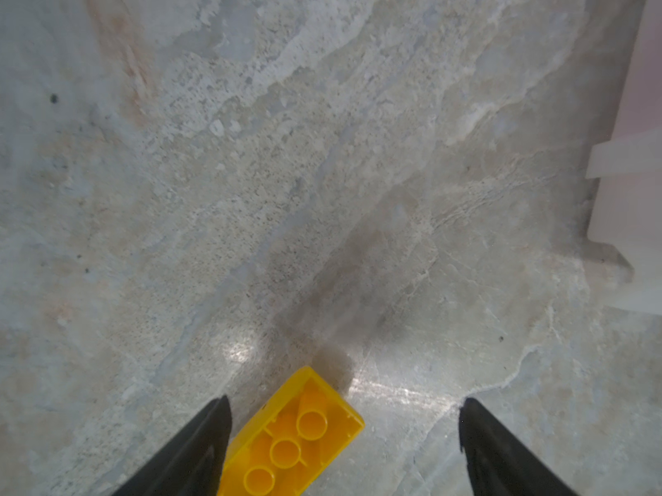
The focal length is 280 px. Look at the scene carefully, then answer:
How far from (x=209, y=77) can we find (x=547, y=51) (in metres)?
0.149

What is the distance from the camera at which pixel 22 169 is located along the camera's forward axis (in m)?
0.125

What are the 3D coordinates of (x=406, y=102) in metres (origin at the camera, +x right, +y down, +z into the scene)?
(0.034, -0.060, 0.124)

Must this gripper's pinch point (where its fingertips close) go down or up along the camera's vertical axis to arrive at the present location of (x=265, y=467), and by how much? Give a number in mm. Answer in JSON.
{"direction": "down", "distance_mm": 33}

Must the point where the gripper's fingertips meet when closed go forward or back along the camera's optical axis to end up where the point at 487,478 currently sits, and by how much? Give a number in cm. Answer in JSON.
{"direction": "back", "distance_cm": 1.8}

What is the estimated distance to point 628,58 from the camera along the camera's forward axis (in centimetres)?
12.2

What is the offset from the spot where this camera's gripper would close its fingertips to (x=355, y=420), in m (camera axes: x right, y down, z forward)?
(0.006, 0.015, 0.021)

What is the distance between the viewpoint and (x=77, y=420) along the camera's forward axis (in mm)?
136

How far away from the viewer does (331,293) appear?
132mm

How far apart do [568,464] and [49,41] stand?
307mm

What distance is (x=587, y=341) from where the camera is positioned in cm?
13.5

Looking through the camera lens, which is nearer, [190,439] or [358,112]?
[190,439]

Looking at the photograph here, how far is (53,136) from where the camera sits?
124 millimetres

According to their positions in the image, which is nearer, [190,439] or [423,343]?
[190,439]

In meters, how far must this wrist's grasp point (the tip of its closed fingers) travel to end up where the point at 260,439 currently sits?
0.046

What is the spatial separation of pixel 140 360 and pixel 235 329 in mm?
46

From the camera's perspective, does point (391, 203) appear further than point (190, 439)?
Yes

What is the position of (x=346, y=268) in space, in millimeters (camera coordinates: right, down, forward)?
(8, 9, 130)

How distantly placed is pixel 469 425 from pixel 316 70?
138mm

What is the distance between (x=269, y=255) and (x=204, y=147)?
0.052 metres

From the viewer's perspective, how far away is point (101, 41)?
4.75 inches

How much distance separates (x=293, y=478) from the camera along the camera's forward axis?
118mm

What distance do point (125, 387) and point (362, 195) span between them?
13.9 cm

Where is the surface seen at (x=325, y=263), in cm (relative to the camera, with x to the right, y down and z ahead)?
(-0.3, 0.7, 13.0)

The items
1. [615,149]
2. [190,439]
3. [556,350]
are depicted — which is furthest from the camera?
[556,350]

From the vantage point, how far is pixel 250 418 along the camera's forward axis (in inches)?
5.40

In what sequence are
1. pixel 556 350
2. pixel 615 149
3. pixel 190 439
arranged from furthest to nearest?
1. pixel 556 350
2. pixel 615 149
3. pixel 190 439
